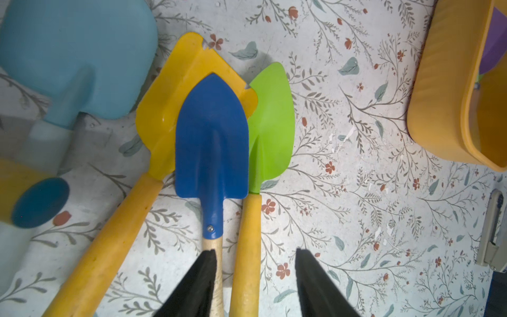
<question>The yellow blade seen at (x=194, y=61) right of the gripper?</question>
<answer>No</answer>
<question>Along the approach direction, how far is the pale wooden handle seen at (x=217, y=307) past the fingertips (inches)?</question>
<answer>1.1 in</answer>
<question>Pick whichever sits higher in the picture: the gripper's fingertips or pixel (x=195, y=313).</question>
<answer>The gripper's fingertips</answer>
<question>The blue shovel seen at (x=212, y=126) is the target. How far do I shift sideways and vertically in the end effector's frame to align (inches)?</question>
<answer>1.2 in left, then 1.9 in up</answer>
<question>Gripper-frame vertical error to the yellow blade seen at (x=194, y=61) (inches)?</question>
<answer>3.5 in up</answer>
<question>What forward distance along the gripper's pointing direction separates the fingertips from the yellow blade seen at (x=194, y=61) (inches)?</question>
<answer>3.1 in</answer>
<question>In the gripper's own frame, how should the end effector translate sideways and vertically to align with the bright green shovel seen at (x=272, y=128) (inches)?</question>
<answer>0.7 in right, then 1.5 in up</answer>
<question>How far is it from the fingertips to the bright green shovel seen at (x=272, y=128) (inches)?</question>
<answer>4.1 in</answer>
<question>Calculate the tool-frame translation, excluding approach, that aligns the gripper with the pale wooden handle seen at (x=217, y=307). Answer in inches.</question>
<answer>1.3 in left, then 4.2 in down</answer>
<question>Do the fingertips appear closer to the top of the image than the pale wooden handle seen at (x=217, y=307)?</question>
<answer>Yes</answer>
